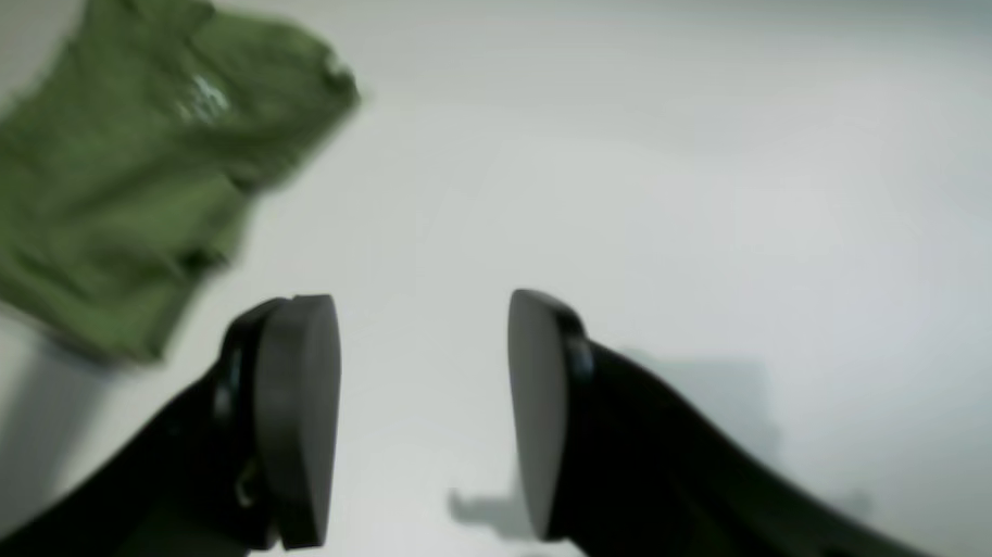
Input: width of the cloth @ 191,95? No need to be exact.
Output: 22 cm
Input: The cloth @ 191,95 is how far from the camera? No need to be exact.
Output: 35 cm
